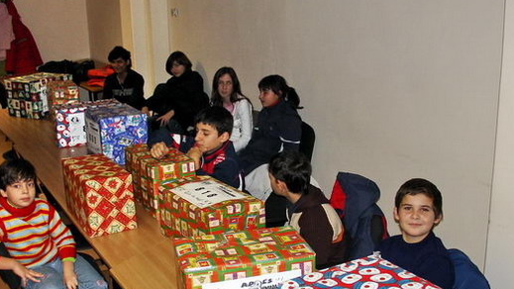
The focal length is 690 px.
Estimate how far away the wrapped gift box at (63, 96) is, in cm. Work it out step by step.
Opposite edges: (46, 94), (79, 94)
Real size ~ 24.3 cm
Apparent size = 79 - 46 = 33 px
Depth = focal length * real size / apparent size = 690 * 24.3 / 33 = 508.1 cm
